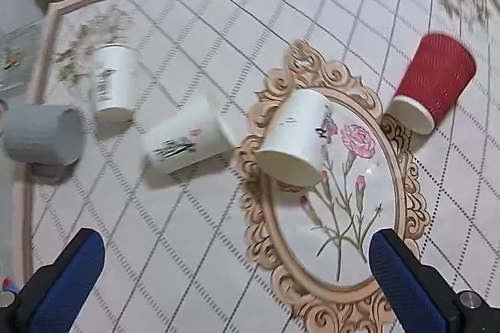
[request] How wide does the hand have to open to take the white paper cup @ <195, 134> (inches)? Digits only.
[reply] 2.2
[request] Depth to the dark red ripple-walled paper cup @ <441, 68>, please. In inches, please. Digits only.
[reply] 12.6
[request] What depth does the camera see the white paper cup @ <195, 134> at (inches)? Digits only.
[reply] 13.5
